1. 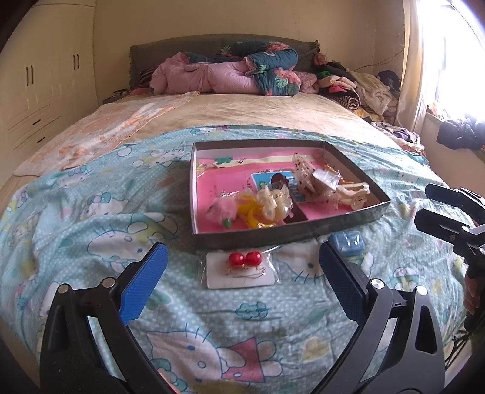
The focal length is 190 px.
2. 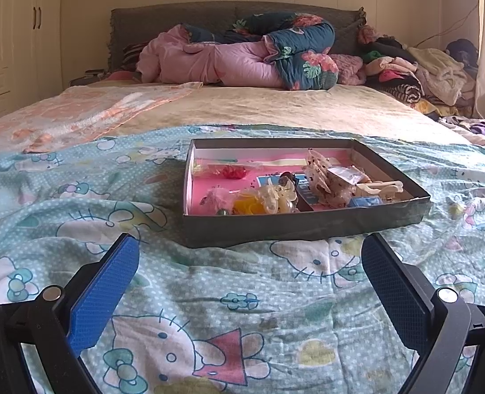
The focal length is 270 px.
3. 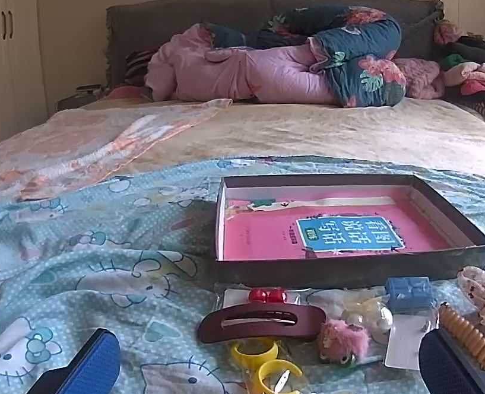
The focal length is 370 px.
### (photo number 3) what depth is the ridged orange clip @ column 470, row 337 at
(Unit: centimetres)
24.8 centimeters

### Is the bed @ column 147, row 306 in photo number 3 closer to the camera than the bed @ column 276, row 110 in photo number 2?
yes

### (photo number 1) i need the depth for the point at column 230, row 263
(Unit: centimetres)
17.4 centimeters

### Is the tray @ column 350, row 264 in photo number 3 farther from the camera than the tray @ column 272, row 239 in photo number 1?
yes

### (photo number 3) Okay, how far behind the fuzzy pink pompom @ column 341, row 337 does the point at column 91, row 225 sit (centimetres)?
24.3 centimeters

